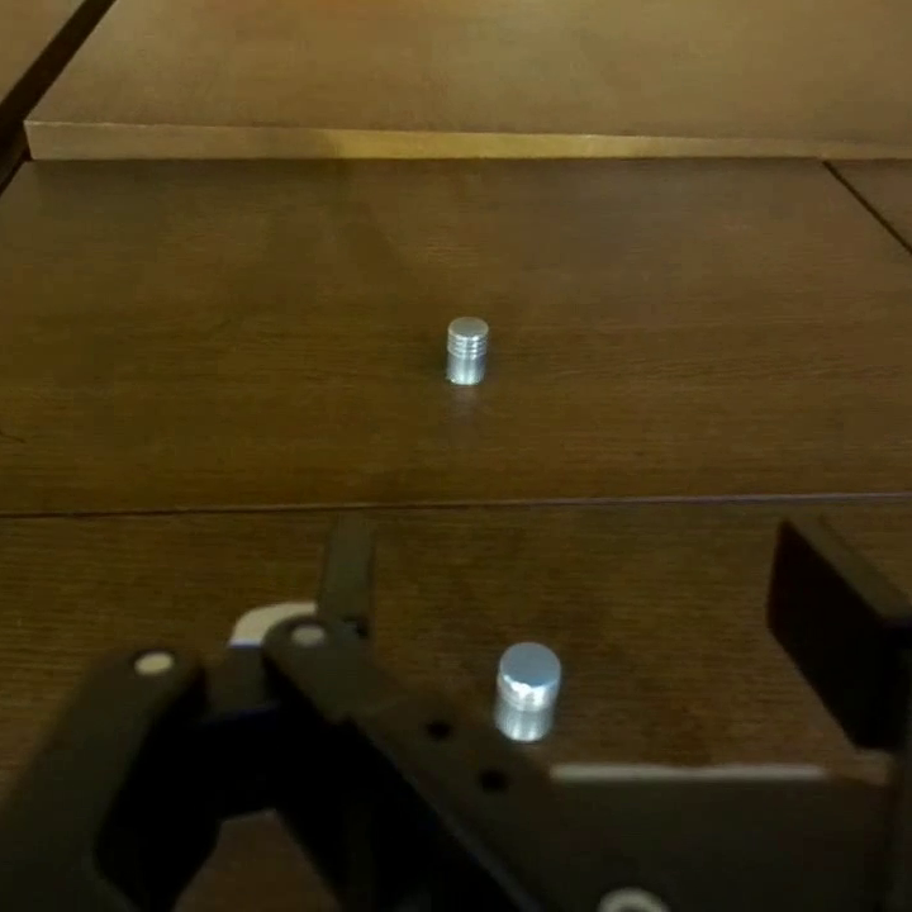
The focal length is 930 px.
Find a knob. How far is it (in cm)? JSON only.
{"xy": [468, 350], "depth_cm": 27.5}
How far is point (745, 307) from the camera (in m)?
0.318
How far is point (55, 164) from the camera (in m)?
0.405
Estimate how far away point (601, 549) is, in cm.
22.8
